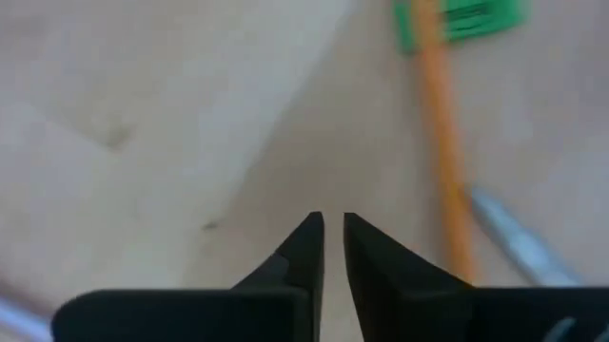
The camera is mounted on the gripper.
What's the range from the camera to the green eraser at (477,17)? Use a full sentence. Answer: The distance from the camera to the green eraser at (477,17) is 11.8 cm.
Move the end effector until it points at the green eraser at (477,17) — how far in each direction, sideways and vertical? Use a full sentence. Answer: Before approaching the green eraser at (477,17), the arm must first move 5.6 cm right and 7.2 cm up.
